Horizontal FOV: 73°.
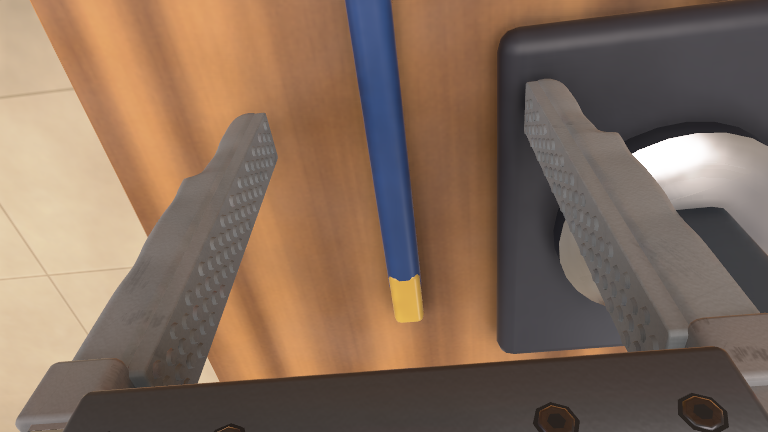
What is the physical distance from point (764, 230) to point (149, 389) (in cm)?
19.5

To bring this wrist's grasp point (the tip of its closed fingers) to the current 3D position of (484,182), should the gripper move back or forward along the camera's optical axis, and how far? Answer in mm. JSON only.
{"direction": "forward", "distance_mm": 34}

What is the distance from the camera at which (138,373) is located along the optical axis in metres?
0.083

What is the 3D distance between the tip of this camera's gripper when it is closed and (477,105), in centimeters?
3.4

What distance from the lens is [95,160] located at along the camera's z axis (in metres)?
1.088

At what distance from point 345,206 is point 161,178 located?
0.072 m

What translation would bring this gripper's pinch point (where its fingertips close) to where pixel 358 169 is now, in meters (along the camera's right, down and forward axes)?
(-0.014, 0.013, 0.031)

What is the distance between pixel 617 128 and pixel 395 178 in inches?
3.00

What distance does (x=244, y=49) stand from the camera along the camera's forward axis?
0.170 m

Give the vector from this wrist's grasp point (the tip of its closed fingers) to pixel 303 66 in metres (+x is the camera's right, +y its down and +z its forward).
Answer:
(-0.031, -0.020, 0.008)

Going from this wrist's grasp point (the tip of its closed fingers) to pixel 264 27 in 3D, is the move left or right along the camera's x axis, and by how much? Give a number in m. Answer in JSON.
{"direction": "left", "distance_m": 0.042}

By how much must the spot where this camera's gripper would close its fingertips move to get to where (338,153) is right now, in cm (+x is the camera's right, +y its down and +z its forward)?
(-2.1, 0.7, 2.7)

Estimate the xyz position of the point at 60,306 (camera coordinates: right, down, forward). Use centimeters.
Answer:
(-84.1, 23.5, 134.4)

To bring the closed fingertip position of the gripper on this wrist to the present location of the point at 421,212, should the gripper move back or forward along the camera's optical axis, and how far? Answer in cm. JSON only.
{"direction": "forward", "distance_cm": 4.3}

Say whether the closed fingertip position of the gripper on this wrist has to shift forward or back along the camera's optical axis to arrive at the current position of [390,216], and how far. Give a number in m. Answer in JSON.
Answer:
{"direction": "forward", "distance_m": 0.032}

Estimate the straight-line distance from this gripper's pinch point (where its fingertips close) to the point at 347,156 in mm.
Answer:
34

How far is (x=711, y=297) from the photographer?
0.080 metres

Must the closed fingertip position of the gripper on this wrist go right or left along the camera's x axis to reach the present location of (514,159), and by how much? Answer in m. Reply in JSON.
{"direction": "right", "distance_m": 0.041}

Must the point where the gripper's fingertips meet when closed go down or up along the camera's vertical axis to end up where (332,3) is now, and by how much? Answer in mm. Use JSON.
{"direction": "up", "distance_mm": 36}

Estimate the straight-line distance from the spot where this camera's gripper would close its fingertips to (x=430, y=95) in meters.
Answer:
0.022
